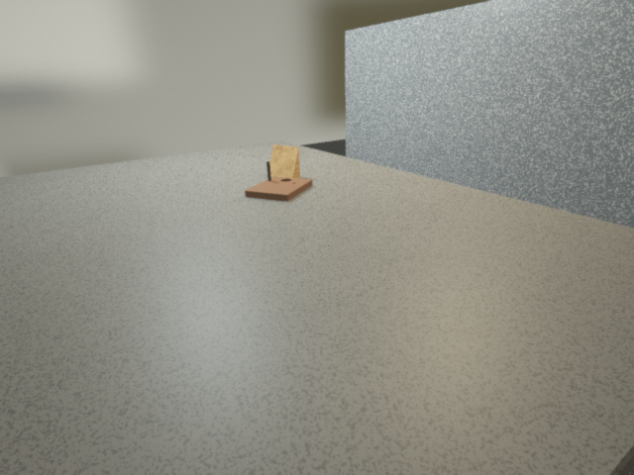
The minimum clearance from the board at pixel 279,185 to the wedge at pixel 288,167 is 20 mm.
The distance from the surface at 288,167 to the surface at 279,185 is 89 mm.
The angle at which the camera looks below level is 24 deg.
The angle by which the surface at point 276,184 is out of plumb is 88 deg.
